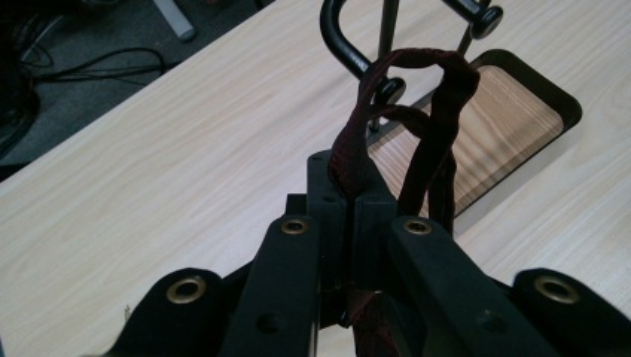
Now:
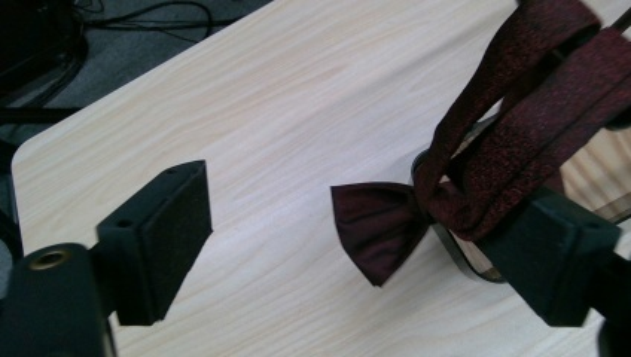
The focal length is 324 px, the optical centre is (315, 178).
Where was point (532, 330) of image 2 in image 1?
hidden
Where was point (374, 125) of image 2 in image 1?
[304, 139]
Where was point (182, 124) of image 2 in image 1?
[137, 158]
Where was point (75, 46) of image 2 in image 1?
[25, 102]
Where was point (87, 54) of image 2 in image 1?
[38, 108]
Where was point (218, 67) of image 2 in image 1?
[165, 106]
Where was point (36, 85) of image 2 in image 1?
out of view
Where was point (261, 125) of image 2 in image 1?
[208, 151]
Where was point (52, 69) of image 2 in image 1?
[2, 126]
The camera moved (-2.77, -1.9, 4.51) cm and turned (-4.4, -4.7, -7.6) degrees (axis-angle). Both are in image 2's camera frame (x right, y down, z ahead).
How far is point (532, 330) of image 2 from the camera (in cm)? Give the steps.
Match in image 1: hidden, so can't triangulate
Depth by eye ≈ 21.2 cm
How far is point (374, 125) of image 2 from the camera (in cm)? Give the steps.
Match in image 1: (304, 139)
Lens distortion: small
With the camera's turn undone = (304, 139) rotated by (4.4, 4.7, 7.6) degrees = (338, 114)
Shift in x = 338 - 374 = -36 px
Pixels from centre = 338 - 315 = 23 px
Depth = (focal length · move right - pixels from centre · move ahead) / shift = (324 · (-2.77) - 23 · 4.51) / (-36) = (-897.48 - 103.73) / (-36) = -1001.21 / (-36) = 27.8 cm
